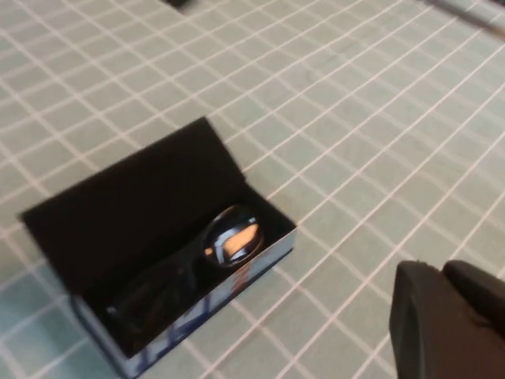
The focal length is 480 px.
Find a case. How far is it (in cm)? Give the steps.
Location: (135, 205)
Edges: (102, 170), (216, 312)
Apparent size = √((216 − 102)² + (312 − 170)²) = 182 px
Physical size ≈ 13.5 cm
Distance = focal length × physical size ÷ apparent size = 480 × 13.5 ÷ 182 = 35.6 cm
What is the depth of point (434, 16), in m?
0.653
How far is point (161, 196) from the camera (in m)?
0.351
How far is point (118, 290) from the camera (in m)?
0.317
